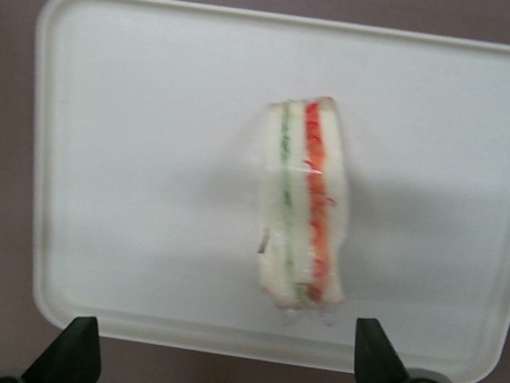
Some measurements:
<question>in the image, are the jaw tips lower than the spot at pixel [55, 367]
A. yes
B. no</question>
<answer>B</answer>
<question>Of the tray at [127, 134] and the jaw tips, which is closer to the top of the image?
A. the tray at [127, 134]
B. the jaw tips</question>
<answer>A</answer>
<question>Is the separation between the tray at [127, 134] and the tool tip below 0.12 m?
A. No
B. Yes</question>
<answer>A</answer>
